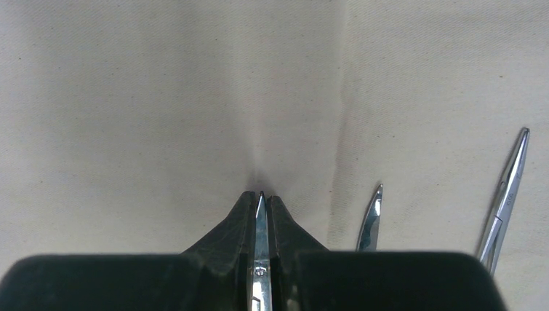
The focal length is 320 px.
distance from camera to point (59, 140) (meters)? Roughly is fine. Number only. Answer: 0.13
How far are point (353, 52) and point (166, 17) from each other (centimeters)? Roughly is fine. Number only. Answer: 7
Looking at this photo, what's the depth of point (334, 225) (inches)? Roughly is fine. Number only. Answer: 6
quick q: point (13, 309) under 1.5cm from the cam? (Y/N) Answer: N
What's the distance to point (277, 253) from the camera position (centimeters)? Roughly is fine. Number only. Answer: 8
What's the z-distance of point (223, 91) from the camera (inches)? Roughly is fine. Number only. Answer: 5
